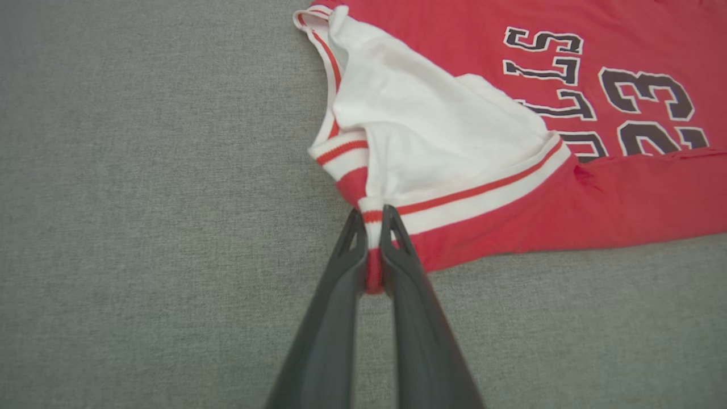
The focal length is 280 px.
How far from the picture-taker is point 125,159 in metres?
0.165

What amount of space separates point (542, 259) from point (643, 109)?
14.7 centimetres

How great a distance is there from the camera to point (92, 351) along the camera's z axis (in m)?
0.136

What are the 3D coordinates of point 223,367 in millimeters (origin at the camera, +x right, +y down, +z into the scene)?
(-71, 89, 139)

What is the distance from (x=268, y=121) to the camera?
17.6 centimetres

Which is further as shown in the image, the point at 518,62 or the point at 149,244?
the point at 518,62

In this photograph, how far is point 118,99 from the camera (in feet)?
0.587

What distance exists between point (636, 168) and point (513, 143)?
0.354ft

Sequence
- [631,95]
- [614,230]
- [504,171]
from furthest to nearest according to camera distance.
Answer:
[631,95] > [614,230] > [504,171]

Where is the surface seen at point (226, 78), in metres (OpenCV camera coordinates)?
(-0.092, -0.079, 0.186)

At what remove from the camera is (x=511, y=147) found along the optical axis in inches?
5.83

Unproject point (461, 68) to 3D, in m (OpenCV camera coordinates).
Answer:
(0.070, -0.089, 0.193)

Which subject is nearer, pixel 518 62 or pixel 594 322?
pixel 594 322

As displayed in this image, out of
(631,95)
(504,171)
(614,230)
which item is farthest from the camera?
(631,95)

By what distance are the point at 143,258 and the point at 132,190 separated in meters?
0.042

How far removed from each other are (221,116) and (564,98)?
23.5 centimetres

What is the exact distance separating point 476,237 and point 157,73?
231mm

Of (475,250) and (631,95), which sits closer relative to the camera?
(475,250)

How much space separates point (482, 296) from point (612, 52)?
0.224m

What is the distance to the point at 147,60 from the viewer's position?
7.45 inches

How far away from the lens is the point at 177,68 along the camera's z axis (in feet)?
0.614

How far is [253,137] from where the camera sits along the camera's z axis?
0.173 meters

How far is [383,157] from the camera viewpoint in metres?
0.124
